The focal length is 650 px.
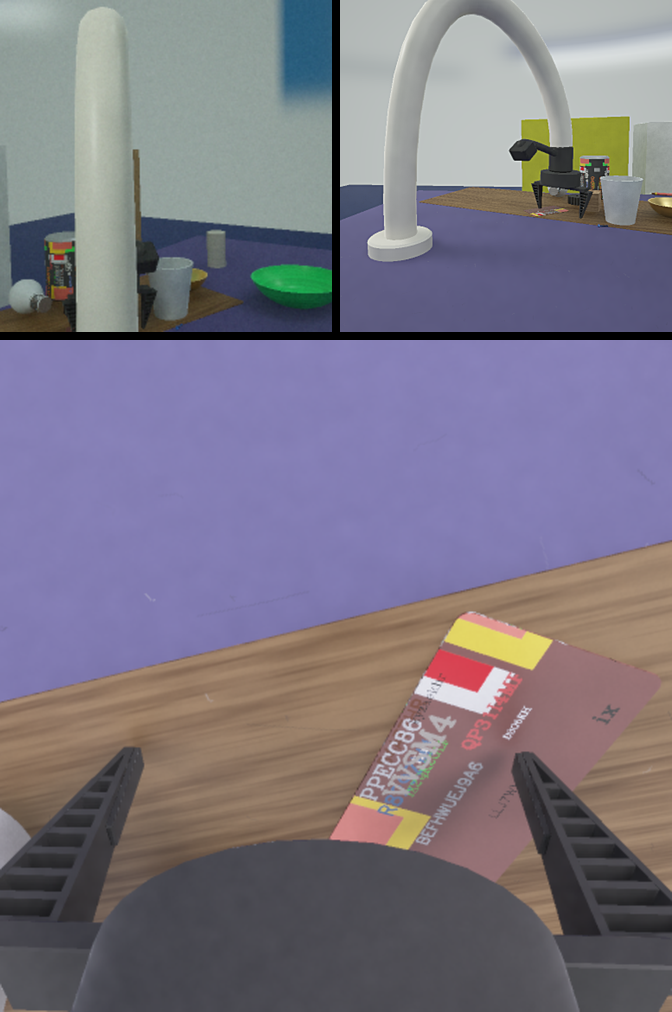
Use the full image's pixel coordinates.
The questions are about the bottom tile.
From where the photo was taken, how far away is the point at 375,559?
5.49 inches

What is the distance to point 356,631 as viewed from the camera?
0.488ft

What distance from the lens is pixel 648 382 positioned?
122mm

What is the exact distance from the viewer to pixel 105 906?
0.203 meters

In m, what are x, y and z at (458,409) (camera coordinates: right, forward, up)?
(0.023, 0.123, 0.050)

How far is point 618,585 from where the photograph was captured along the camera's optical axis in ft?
0.475

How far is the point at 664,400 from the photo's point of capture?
12.4cm

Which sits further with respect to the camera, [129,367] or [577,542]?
[577,542]

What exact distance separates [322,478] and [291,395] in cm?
1.7

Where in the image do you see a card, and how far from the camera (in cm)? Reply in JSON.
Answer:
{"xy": [479, 737], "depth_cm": 16.7}

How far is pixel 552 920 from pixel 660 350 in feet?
0.544

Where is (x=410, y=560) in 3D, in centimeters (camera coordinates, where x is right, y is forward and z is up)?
(1.6, 14.0, 2.5)

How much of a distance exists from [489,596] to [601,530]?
26 mm

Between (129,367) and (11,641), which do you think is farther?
(11,641)

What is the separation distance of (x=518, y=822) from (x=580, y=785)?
19 millimetres

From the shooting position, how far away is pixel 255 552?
137mm

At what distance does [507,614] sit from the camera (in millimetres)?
148
